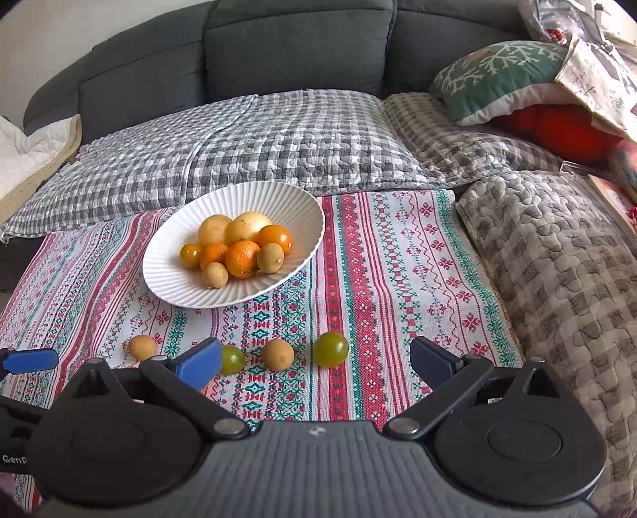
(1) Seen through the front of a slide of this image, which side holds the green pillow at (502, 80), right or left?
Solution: Right.
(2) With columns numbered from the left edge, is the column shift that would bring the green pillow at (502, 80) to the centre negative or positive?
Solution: Negative.
